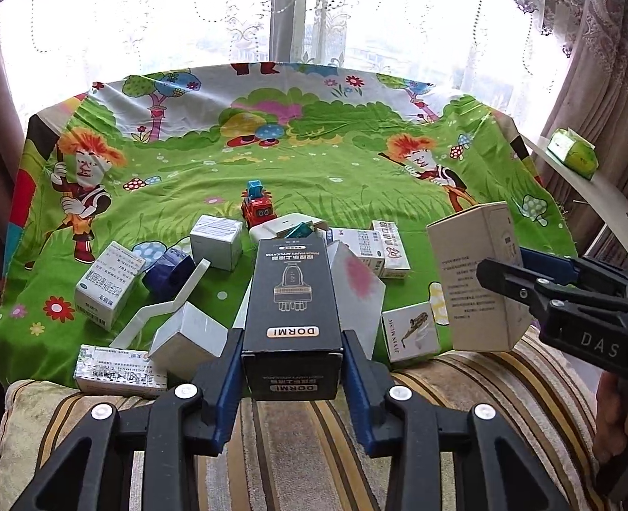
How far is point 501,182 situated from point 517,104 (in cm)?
52.6

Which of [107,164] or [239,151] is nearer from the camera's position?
[107,164]

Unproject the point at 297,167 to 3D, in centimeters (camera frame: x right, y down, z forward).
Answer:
(-2.6, -14.1, 45.2)

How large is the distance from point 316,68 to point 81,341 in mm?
673

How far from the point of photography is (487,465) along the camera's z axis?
4.6cm

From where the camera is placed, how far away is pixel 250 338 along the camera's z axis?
0.326 ft

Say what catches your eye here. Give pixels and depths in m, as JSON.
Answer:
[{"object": "black box", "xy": [290, 312], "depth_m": 0.110}, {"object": "red toy truck", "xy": [255, 210], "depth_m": 0.316}, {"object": "striped cushion", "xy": [297, 454], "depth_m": 0.123}]

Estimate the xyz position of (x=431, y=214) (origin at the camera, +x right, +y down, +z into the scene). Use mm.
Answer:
(173, -59, 403)

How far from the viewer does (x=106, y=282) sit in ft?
0.651

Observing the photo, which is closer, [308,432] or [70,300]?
[308,432]

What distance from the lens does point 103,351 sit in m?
0.169

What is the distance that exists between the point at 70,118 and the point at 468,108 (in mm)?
765

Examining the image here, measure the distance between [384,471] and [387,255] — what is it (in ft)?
0.739

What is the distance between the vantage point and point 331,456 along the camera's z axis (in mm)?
122

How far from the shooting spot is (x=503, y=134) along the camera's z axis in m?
0.465

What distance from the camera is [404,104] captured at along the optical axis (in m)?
0.605

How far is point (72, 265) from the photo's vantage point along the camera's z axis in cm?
23.5

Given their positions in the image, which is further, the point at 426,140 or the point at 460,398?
the point at 426,140
